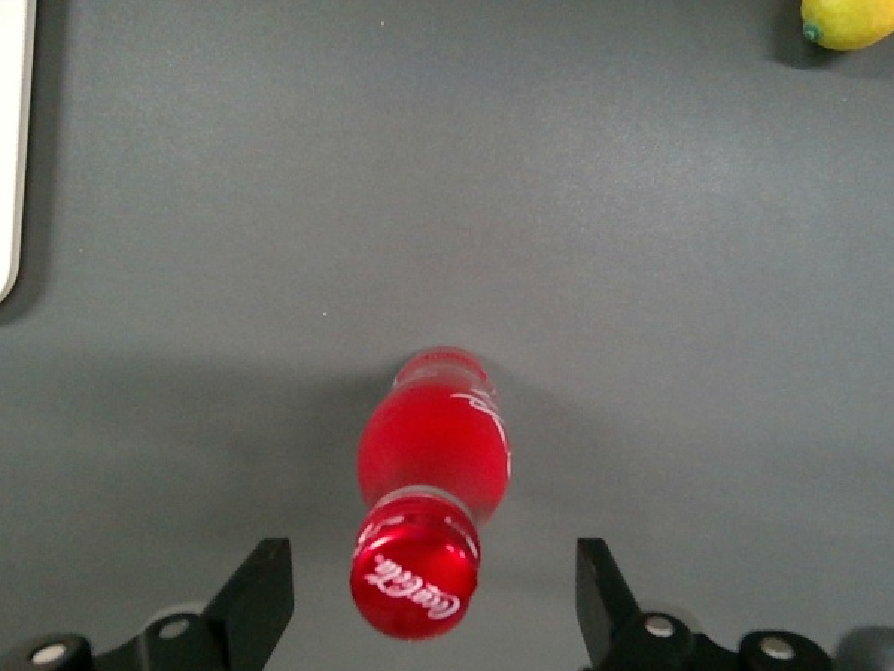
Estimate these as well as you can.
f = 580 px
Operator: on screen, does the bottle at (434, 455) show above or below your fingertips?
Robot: above
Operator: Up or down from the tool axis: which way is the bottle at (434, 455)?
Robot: up
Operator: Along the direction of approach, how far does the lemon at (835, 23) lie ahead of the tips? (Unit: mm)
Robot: about 124 mm
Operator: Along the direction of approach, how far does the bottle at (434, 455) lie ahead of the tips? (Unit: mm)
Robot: about 7 mm
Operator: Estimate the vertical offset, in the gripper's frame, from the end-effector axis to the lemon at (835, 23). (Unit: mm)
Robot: up 188 mm
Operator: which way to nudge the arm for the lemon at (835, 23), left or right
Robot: right
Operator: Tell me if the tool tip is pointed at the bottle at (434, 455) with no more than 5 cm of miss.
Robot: yep
